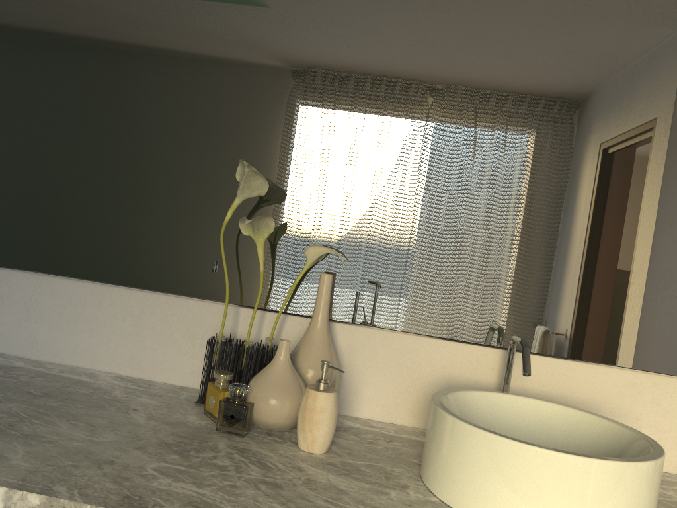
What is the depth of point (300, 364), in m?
1.100
